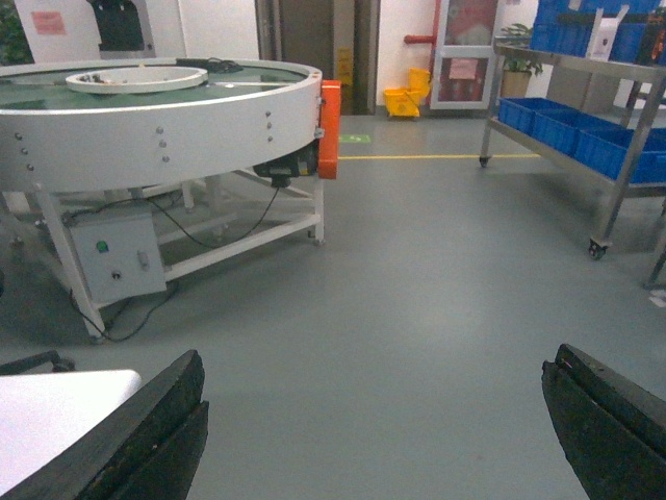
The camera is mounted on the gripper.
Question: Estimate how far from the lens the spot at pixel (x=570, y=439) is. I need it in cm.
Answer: It's roughly 9.8 cm from the lens.

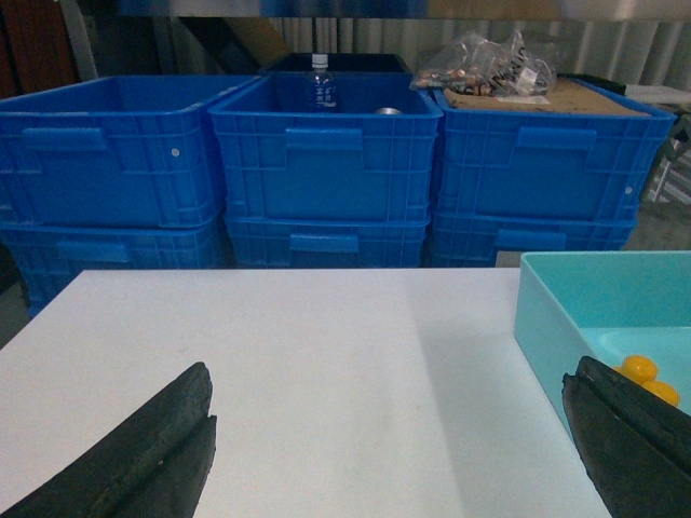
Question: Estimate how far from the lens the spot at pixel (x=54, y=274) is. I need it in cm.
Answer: It's roughly 65.9 cm from the lens.

